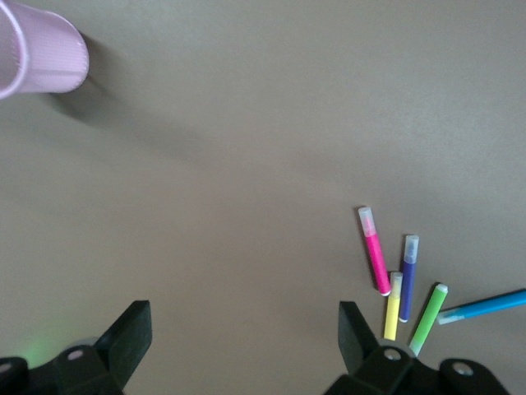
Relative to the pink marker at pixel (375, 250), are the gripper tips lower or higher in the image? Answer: Lower
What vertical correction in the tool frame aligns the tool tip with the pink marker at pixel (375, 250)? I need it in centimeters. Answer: Down: 2.3cm
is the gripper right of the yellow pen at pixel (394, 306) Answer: Nope
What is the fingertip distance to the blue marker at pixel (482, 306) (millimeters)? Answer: 425mm
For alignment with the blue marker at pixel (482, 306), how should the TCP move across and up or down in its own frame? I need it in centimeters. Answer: Right: 31.2cm / down: 10.8cm
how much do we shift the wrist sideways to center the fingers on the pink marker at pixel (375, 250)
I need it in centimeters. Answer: Right: 15.2cm
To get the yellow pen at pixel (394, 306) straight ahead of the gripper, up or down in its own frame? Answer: Down
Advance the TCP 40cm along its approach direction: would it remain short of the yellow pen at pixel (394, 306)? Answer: Nope
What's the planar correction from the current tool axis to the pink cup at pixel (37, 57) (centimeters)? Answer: Left: 18.8cm / up: 17.7cm
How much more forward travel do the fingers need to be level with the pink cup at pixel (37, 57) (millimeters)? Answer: 126mm
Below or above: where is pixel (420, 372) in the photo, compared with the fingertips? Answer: Below
